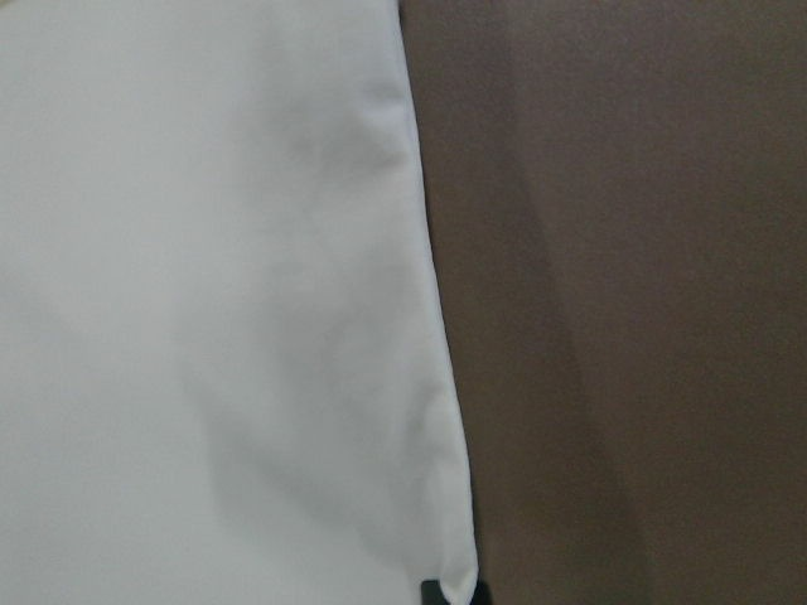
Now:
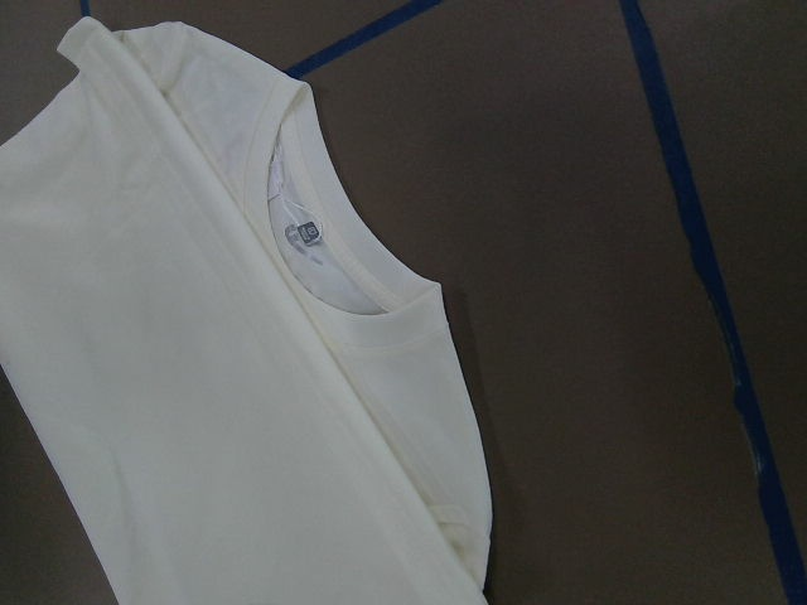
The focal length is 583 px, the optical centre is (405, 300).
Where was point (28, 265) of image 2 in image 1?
out of view
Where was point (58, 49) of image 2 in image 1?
out of view
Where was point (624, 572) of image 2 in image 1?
out of view
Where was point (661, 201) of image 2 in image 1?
out of view
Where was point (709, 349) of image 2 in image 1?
out of view
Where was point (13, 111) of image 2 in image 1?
out of view
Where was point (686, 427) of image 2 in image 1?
out of view
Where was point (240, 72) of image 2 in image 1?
out of view
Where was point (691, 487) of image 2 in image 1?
out of view
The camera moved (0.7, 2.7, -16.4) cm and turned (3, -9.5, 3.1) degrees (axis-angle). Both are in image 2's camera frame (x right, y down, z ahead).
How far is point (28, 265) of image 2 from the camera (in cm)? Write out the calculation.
In image 1: out of view, so can't triangulate
Estimated depth: about 50.4 cm
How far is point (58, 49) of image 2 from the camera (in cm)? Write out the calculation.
In image 1: out of view, so can't triangulate
Estimated depth: about 50.0 cm
